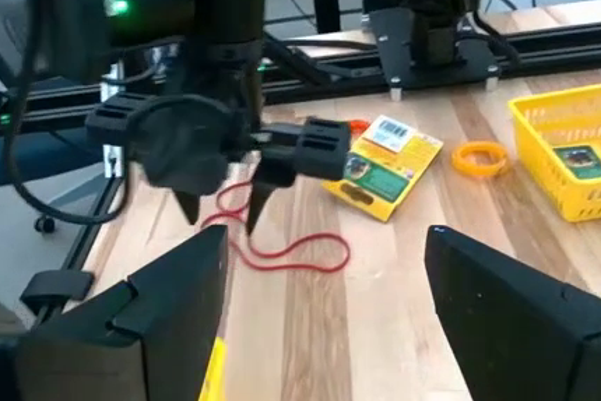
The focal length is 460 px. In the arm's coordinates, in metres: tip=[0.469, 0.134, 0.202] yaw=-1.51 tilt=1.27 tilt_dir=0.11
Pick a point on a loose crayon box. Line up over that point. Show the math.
Loose crayon box: at (382, 164)
Spot straight below the gripper: below the image
Offset right in the image: about 0.050 m
Offset up in the image: about 0.259 m
Image right, in the arm's axes = (cos(yaw), sin(yaw)) = (cos(-1.51), sin(-1.51)) = (0.061, -0.998)
Image up, in the arm's axes = (-sin(yaw), cos(yaw)) = (0.998, 0.061)
Move = offset right * image right + offset up * image up = 0.050 * (0.061, -0.998) + 0.259 * (0.998, 0.061) = (0.262, -0.034) m
Target = tip + move = (0.469, 0.134) + (0.262, -0.034) = (0.731, 0.100) m
Length of the move = sqrt(0.262^2 + (-0.034)^2) = 0.264 m
Lined up already (within 0.02 m)? 0.264 >= 0.02, so no
